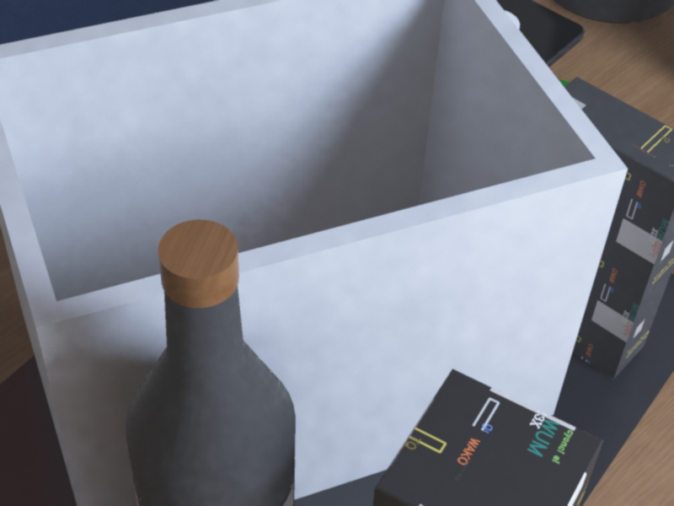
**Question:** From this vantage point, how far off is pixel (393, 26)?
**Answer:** 73.3 cm.

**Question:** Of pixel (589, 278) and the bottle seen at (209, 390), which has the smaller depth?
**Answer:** The bottle seen at (209, 390).

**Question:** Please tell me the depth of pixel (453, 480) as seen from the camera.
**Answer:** 48.1 cm.

